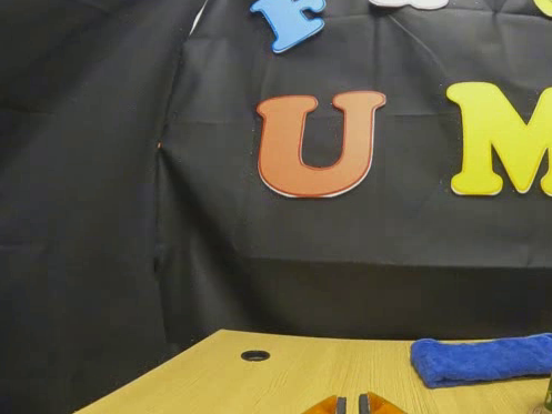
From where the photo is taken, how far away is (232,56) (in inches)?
37.07

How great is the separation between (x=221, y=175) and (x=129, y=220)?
25.9 cm

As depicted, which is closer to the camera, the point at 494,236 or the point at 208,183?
the point at 494,236

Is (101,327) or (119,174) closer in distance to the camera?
(101,327)

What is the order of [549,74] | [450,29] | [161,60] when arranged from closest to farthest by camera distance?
[549,74]
[450,29]
[161,60]

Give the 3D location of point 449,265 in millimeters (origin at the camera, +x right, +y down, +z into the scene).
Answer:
(337, 126, 624)

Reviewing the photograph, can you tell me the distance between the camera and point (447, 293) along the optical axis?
0.622 meters

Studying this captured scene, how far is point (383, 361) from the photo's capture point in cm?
53.8

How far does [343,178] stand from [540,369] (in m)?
0.575

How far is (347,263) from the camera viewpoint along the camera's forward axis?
0.708 metres

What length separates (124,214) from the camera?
0.818m

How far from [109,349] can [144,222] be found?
1.181 feet

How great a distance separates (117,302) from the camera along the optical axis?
0.762 m

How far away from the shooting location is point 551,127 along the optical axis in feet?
1.904

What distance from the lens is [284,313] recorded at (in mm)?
758

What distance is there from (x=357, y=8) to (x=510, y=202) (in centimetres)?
72.6

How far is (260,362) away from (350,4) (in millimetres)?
1034

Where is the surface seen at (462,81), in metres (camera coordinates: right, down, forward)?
(0.400, -0.343, 0.683)

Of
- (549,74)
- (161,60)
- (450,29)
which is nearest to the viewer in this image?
(549,74)

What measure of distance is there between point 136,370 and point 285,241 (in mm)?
528

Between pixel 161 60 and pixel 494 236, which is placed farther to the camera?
pixel 161 60

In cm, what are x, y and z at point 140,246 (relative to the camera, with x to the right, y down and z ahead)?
(-34.2, 10.1, 83.9)

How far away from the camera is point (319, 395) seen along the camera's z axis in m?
0.418
